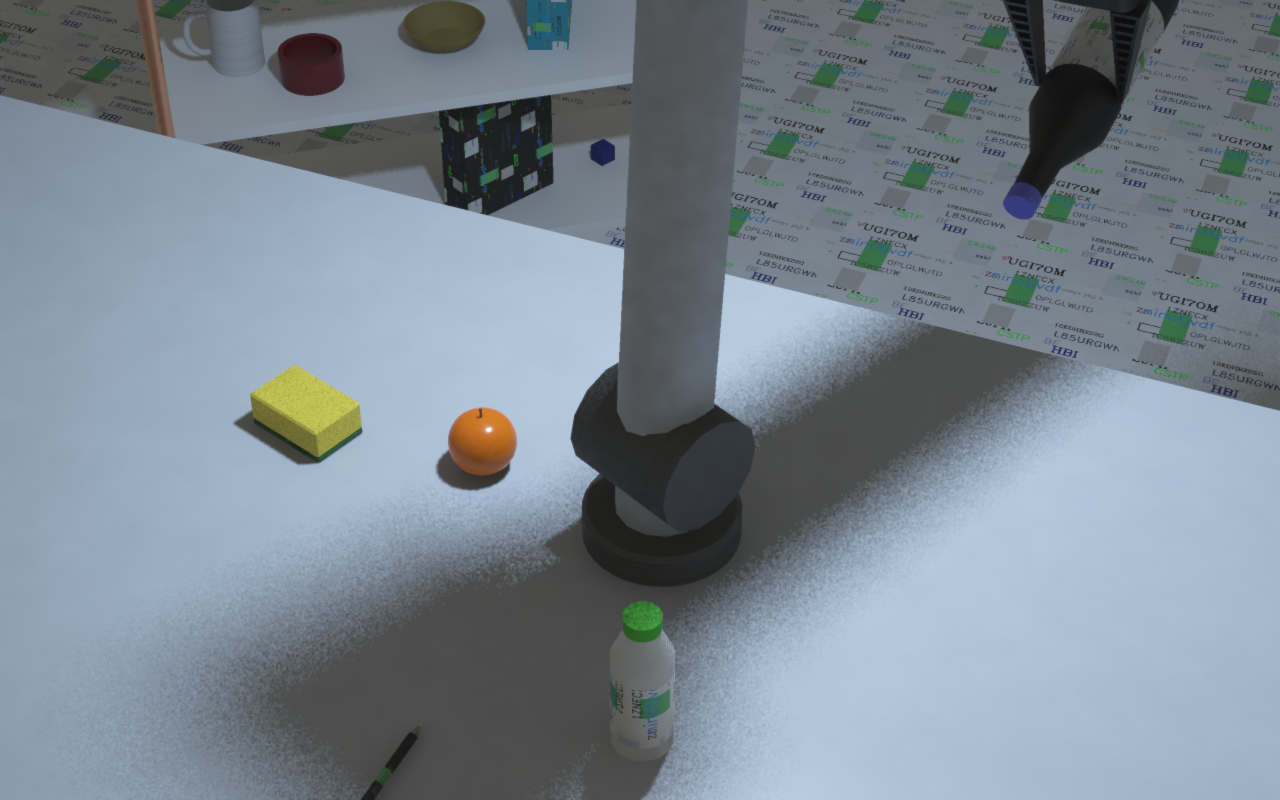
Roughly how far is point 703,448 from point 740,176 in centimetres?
168.6

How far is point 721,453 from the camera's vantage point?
1763mm

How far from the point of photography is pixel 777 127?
11.429 feet

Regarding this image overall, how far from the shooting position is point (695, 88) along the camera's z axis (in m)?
1.55

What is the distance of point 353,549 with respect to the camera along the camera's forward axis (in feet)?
6.08

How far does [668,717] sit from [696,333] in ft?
0.98

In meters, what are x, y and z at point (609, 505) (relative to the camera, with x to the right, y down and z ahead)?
(-0.026, 0.090, 1.843)

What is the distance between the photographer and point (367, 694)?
1.73 m

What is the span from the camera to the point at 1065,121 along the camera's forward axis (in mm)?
1947

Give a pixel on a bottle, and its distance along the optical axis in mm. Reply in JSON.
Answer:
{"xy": [1078, 102], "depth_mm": 1948}

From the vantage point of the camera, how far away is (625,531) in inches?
71.61

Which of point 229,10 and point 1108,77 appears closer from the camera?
point 1108,77

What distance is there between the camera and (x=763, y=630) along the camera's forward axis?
178.0cm

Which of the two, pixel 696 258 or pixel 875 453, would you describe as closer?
pixel 696 258

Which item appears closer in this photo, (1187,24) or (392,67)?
(392,67)

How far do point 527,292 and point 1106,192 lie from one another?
1.49 m

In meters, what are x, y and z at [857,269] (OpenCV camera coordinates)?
(0.322, -0.193, 3.193)

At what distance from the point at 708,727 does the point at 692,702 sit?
2.9cm
